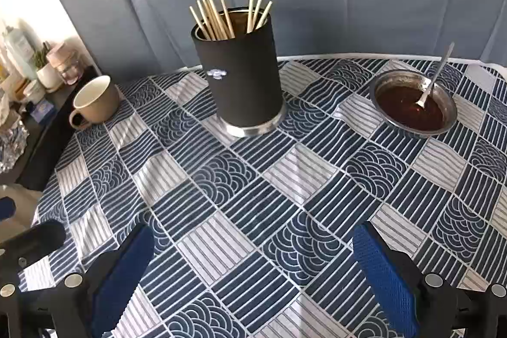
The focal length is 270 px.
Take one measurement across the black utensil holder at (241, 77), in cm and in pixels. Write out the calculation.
True span ≈ 9.6 cm
Edges: (208, 83), (277, 71)
Span in the image = sqrt((277 - 208)^2 + (83 - 71)^2) = 70 px
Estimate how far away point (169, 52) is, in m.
0.521
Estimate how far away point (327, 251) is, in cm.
28.0
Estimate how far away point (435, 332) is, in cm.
4.7
